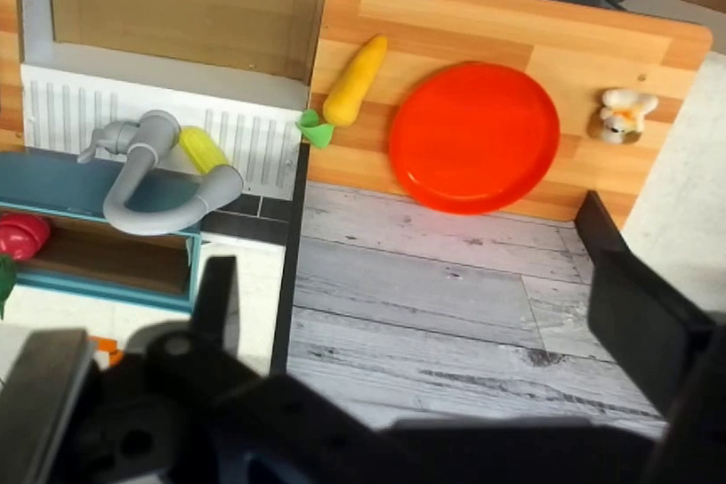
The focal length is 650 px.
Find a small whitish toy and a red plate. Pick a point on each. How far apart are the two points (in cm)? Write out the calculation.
Small whitish toy: pixel (624, 115), depth ~ 68.9 cm
Red plate: pixel (475, 136), depth ~ 71.7 cm
Gap across the image ~ 15.1 cm
Depth gap = 71.7 - 68.9 = 2.8 cm
Distance = sqrt(gap across the image**2 + depth gap**2) = sqrt(15.1**2 + 2.8**2) = 15.4 cm
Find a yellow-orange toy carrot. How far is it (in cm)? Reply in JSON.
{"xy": [356, 84], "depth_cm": 66.4}
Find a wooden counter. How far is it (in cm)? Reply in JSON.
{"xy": [600, 43], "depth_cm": 66.5}
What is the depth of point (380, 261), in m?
0.66
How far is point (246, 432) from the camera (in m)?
0.09
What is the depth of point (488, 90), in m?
0.69
